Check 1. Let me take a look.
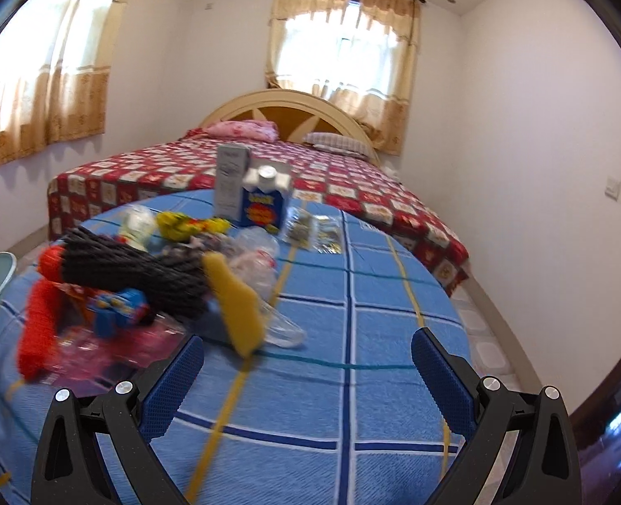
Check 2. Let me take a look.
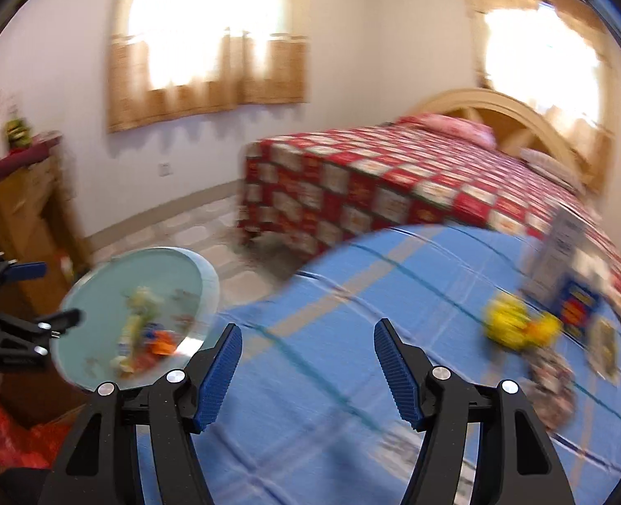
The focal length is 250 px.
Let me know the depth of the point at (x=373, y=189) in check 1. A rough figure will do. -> Maybe 35in.
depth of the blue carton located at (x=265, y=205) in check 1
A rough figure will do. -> 16in or so.
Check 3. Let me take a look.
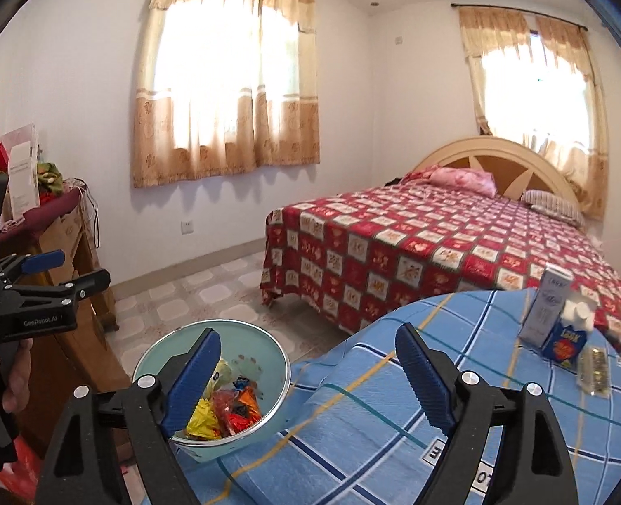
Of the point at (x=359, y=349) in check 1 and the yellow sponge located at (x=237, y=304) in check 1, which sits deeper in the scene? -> The point at (x=359, y=349) in check 1 is more distant.
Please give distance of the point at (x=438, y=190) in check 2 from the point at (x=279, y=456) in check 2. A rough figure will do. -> Straight line: 24in.
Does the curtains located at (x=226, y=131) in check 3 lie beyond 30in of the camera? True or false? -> True.
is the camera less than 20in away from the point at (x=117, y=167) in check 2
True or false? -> False.
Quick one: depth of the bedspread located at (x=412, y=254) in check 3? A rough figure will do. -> Close to 27in.
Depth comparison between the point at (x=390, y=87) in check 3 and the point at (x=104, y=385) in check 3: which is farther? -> The point at (x=390, y=87) in check 3 is further.
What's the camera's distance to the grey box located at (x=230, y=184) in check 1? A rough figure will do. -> I'd say 16in.
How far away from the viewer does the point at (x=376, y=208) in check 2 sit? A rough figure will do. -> The point at (x=376, y=208) in check 2 sits about 27in away.
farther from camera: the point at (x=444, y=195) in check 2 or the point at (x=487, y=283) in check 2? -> The point at (x=444, y=195) in check 2 is more distant.
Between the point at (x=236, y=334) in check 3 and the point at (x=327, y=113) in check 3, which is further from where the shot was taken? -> The point at (x=327, y=113) in check 3 is the more distant one.
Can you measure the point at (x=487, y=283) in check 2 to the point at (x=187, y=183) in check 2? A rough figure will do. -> About 73in, straight-line.
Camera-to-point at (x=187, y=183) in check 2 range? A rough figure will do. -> Depth: 65in.
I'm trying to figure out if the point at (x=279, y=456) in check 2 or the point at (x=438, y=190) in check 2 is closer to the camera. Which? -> It looks like the point at (x=279, y=456) in check 2 is nearer.
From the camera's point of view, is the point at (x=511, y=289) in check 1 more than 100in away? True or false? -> False.
